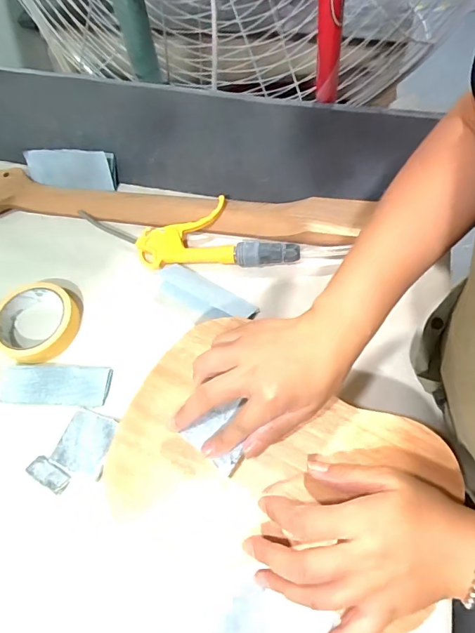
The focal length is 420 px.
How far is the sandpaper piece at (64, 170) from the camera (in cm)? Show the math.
Endpoints: (27, 167), (117, 170)
True size ≈ 12.3 cm
Size in the image = √((117 − 27)² + (170 − 167)²) = 90 px
Distance from the camera = focal length × true size / size in the image = 420 × 12.3 / 90 = 57.4 cm
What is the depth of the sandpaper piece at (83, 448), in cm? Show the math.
Endpoints: (94, 411), (71, 476)
True size ≈ 6.8 cm
Size in the image = √((94 − 71)² + (476 − 411)²) = 69 px
Distance from the camera = focal length × true size / size in the image = 420 × 6.8 / 69 = 41.4 cm
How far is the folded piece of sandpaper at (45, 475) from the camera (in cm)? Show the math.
Endpoints: (31, 462), (66, 488)
True size ≈ 4.2 cm
Size in the image = √((66 − 31)² + (488 − 462)²) = 44 px
Distance from the camera = focal length × true size / size in the image = 420 × 4.2 / 44 = 40.1 cm
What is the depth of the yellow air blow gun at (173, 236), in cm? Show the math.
Endpoints: (137, 250), (299, 245)
True size ≈ 20.1 cm
Size in the image = √((299 − 137)² + (250 − 245)²) = 162 px
Distance from the camera = focal length × true size / size in the image = 420 × 20.1 / 162 = 52.1 cm
